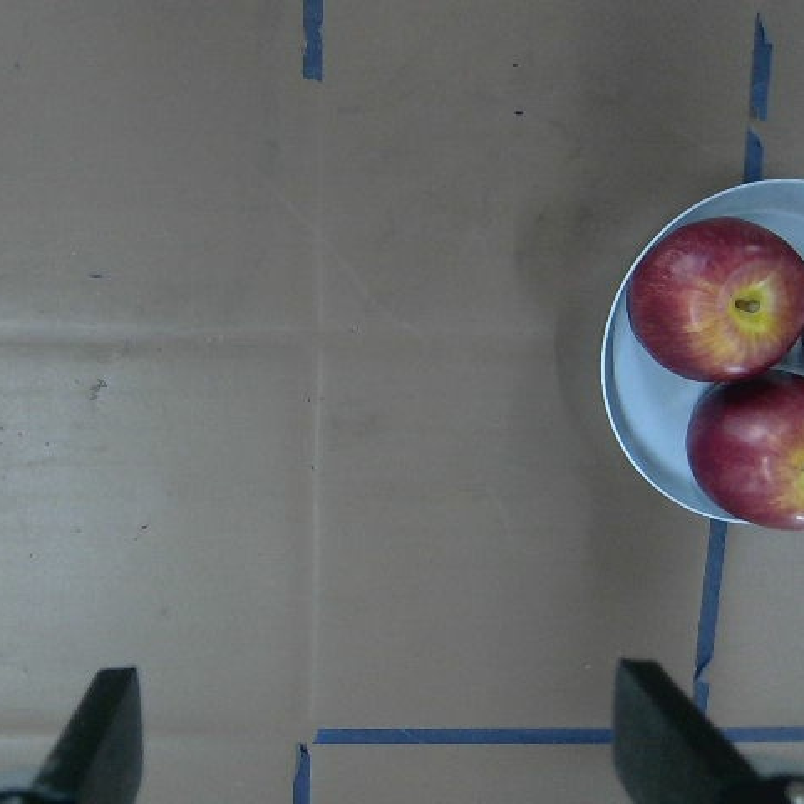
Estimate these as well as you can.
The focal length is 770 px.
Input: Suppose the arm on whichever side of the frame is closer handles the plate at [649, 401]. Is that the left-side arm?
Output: No.
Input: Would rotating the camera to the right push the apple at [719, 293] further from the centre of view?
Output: No.
